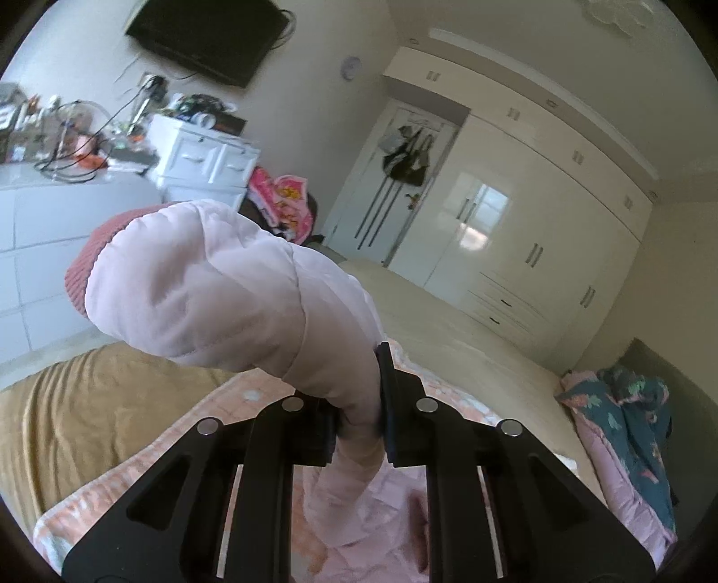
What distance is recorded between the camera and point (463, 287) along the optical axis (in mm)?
2506

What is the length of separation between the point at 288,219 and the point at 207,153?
3.328ft

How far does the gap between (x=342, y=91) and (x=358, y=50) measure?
1.396ft

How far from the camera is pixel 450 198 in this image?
93.89 inches

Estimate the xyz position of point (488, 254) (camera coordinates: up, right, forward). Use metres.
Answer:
(0.290, 1.215, 2.380)

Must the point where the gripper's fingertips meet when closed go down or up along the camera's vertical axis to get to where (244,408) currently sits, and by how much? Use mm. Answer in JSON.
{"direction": "down", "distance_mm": 162}

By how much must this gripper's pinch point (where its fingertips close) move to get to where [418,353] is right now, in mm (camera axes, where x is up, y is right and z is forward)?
(-191, 200, 763)

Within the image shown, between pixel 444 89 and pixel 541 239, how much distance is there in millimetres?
1737

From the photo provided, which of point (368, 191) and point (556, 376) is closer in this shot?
point (556, 376)

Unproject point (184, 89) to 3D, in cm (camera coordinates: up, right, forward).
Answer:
(90.2, -80.0, 83.3)

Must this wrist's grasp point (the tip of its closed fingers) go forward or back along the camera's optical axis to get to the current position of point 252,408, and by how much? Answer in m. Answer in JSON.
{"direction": "forward", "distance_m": 0.264}

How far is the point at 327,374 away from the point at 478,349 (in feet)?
4.317

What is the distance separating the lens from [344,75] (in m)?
1.838

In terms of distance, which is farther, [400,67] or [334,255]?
[334,255]

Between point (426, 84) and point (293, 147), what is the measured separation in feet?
4.988

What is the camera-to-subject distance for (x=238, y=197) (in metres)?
1.264

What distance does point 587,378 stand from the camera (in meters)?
1.119

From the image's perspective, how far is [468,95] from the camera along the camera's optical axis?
2.071 meters

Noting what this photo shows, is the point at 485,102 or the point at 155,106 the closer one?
the point at 155,106

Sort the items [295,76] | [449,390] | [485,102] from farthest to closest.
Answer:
[485,102]
[295,76]
[449,390]

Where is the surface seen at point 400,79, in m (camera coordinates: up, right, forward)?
(2.107, 0.427, 2.226)

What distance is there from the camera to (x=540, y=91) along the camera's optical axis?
64.83 inches

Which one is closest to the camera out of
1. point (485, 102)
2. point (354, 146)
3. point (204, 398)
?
point (204, 398)

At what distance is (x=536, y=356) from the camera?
2371 millimetres

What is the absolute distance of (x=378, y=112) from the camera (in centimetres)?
274.4

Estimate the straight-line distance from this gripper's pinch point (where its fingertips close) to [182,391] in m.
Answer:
0.384

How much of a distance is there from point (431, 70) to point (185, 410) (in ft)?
10.292
